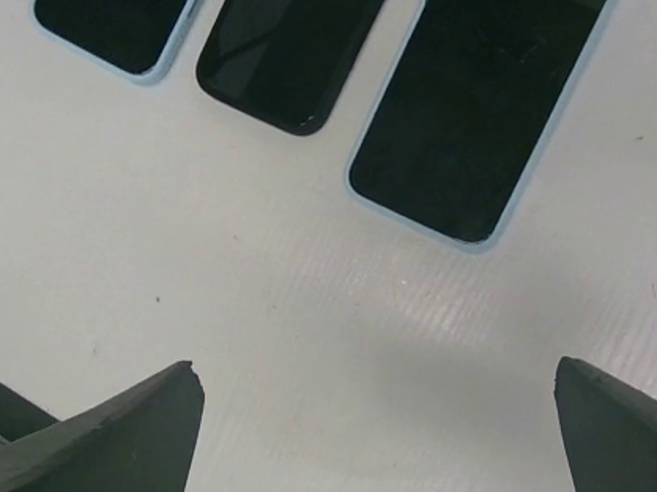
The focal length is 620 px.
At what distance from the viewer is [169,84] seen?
1.146 feet

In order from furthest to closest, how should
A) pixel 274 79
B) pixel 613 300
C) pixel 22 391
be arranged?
pixel 22 391
pixel 274 79
pixel 613 300

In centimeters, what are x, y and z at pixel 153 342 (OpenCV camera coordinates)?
(-9.3, 5.2, 33.3)

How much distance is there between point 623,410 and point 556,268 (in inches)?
7.69

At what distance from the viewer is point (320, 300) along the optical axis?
0.313m

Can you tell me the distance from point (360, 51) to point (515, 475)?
0.226m

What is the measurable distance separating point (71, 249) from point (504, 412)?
249mm

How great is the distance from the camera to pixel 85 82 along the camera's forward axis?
1.190ft

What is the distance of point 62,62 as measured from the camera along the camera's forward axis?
368mm

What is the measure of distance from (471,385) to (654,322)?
0.091m

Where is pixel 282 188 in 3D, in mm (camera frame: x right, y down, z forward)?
(-24, -30, 325)

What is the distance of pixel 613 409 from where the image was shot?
105mm

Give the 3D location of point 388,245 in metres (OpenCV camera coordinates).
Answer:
(0.030, -0.001, 0.308)

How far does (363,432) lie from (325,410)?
0.022 metres

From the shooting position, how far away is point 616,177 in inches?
11.22

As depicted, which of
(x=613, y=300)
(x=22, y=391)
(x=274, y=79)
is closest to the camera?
(x=613, y=300)

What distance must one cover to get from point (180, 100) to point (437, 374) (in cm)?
20.1

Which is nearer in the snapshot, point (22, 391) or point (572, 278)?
point (572, 278)

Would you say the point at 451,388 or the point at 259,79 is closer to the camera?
the point at 451,388

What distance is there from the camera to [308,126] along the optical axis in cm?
31.7

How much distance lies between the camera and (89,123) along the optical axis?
359mm

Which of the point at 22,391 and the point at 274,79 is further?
the point at 22,391

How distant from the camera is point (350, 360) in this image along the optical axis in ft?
1.002
